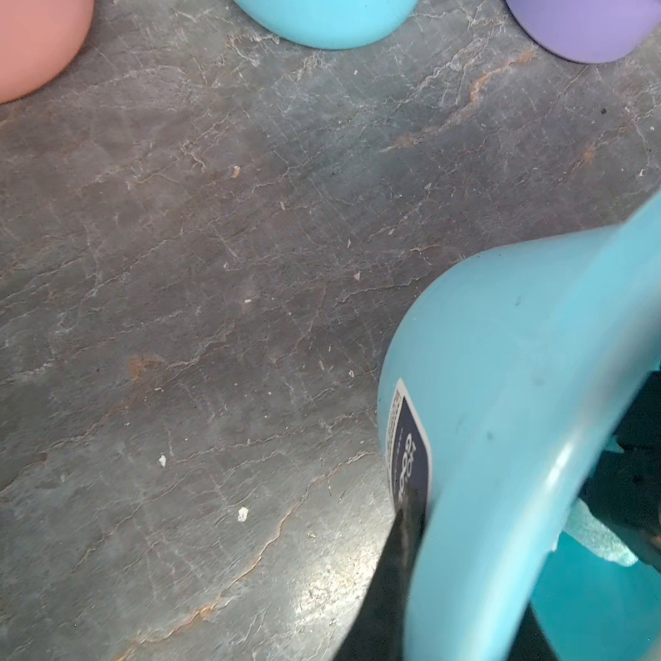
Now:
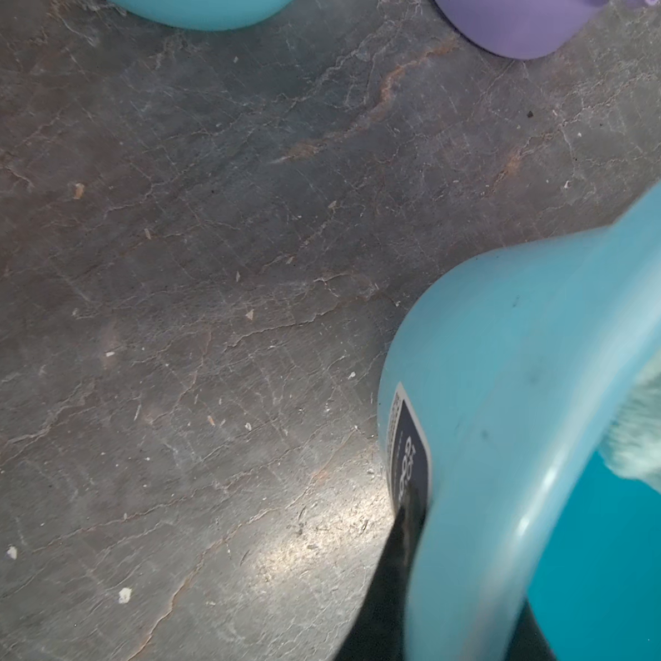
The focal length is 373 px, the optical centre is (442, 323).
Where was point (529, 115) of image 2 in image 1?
[603, 111]
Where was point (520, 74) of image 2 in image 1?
[593, 77]
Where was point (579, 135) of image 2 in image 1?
[652, 128]
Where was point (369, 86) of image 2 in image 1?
[461, 90]
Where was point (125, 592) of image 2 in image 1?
[243, 511]
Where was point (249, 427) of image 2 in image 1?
[352, 374]
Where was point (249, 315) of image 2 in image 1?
[356, 276]
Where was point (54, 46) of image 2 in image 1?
[228, 68]
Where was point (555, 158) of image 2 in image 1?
[629, 149]
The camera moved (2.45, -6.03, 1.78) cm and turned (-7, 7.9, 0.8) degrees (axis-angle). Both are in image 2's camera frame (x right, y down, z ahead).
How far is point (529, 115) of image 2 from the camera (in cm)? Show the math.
Match in image 1: (603, 111)
Lens distortion: small, but non-square pixels can throw off triangulation
Depth ≈ 32.3 cm
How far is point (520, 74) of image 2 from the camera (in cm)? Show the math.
Match in image 1: (593, 77)
Lens distortion: small, but non-square pixels can throw off triangulation
Depth ≈ 32.1 cm
